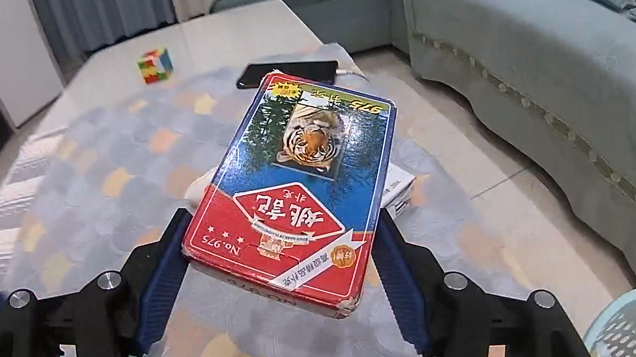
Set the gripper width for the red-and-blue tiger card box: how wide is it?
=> 5.9 cm
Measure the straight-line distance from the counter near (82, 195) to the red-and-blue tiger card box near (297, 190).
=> 40.8 cm
